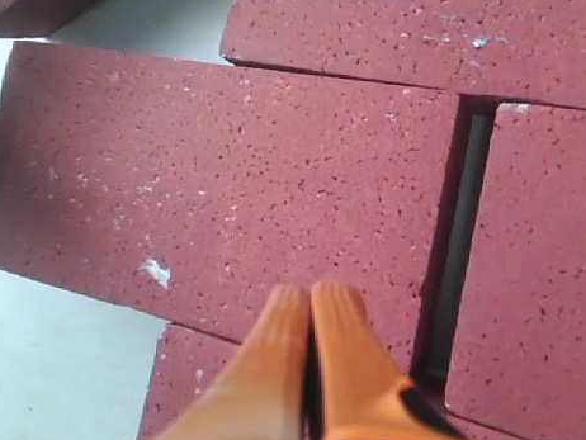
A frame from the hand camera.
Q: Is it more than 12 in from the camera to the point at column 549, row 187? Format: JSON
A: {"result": false}
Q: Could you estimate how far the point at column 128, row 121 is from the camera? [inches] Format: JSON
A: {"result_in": 11.9}
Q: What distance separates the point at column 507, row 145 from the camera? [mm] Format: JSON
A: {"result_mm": 232}
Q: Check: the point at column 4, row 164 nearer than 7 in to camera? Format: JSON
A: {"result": false}
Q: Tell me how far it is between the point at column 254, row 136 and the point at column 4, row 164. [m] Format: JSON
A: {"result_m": 0.143}
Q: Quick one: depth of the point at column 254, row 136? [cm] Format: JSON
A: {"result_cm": 27.5}
